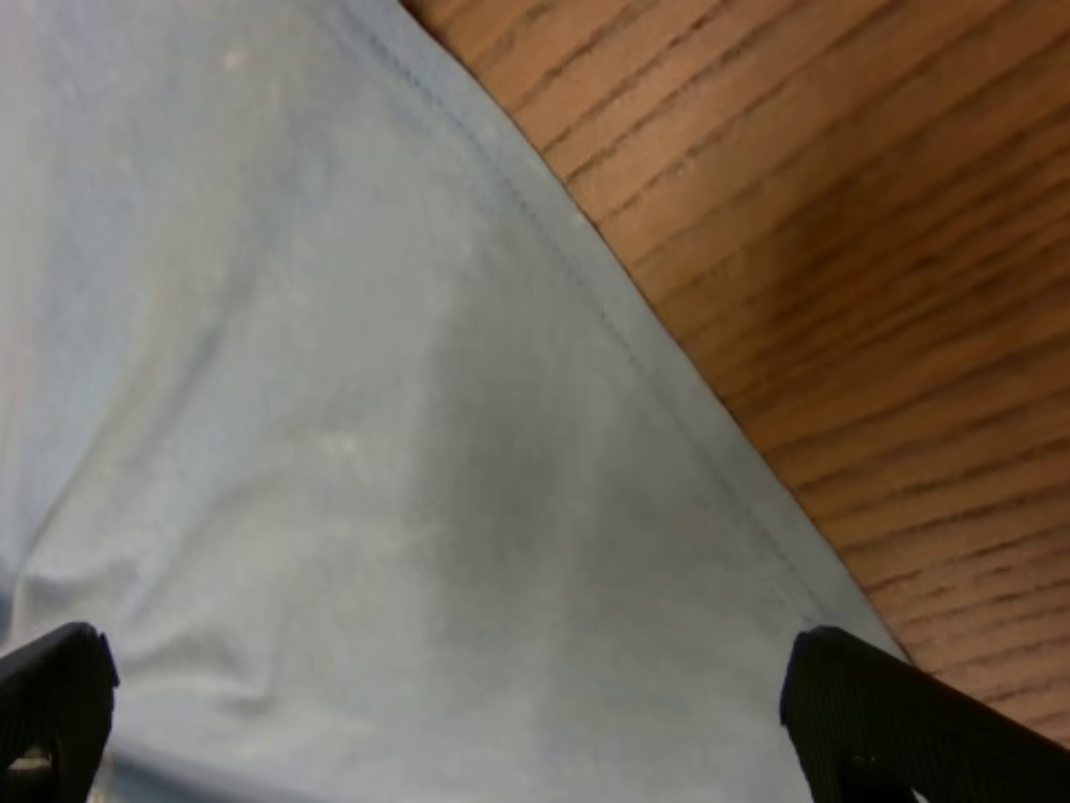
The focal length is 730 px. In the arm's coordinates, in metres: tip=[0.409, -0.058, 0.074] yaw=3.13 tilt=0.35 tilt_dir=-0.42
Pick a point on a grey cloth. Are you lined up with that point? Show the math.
Grey cloth: pixel (264, 404)
Going straight down, the gripper lands at: (561, 452)
Error right in the image ≈ -0.080 m
Error up in the image ≈ 0.002 m
Image right, in the arm's axes = (cos(yaw), sin(yaw)) = (cos(3.13), sin(3.13)) = (-1.000, 0.012)
Image up, in the arm's axes = (-sin(yaw), cos(yaw)) = (-0.012, -1.000)
Move = error right * image right + error up * image up = -0.080 * (-1.000, 0.012) + 0.002 * (-0.012, -1.000) = (0.080, -0.003) m
Target = tip + move = (0.409, -0.058) + (0.080, -0.003) = (0.489, -0.061) m
Length of the move = sqrt(0.080^2 + (-0.003)^2) = 0.080 m
Lined up (within 0.02 m)? 0.080 >= 0.02, so no
